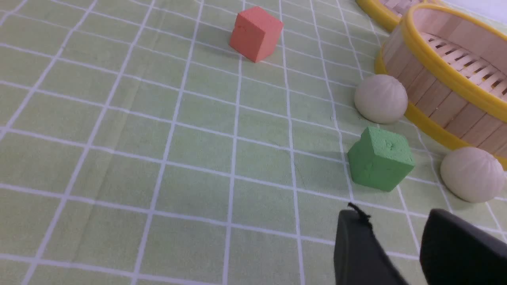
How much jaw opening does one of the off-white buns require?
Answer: 49mm.
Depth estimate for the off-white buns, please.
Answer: 341mm.
